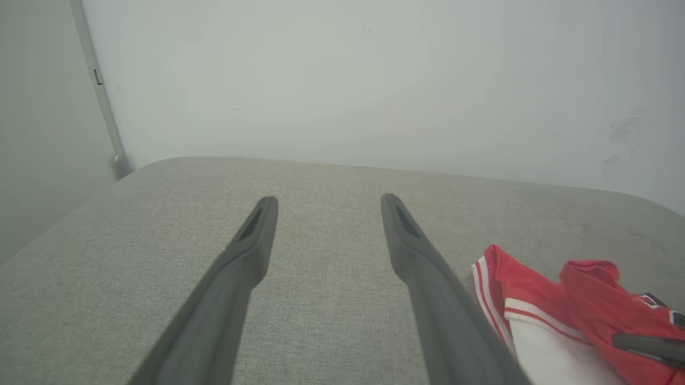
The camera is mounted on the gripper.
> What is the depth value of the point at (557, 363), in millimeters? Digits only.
189
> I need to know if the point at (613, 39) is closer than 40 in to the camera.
yes
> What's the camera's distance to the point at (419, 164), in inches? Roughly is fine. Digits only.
29
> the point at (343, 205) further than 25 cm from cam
yes
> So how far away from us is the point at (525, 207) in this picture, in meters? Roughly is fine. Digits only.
0.42
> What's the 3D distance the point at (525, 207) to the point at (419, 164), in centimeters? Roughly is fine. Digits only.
34
